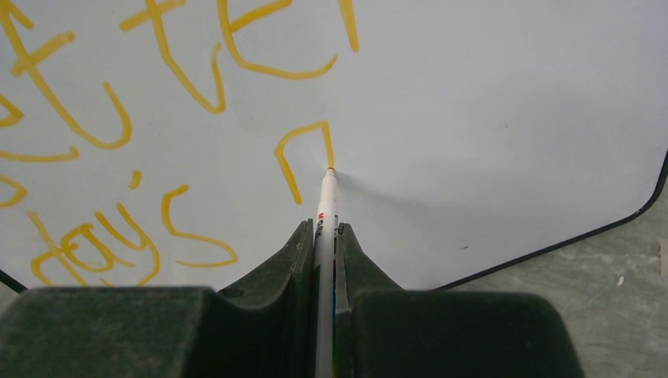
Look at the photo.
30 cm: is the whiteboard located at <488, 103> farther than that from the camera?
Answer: Nope
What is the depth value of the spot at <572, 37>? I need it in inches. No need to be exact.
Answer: About 7 in from the camera.
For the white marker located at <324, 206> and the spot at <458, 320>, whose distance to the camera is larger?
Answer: I'd go with the white marker located at <324, 206>.
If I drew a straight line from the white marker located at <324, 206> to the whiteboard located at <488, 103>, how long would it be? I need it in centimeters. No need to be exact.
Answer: Roughly 10 cm in a straight line.
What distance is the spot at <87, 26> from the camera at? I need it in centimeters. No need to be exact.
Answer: That's 13 cm.
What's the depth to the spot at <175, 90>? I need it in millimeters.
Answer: Around 152 mm.
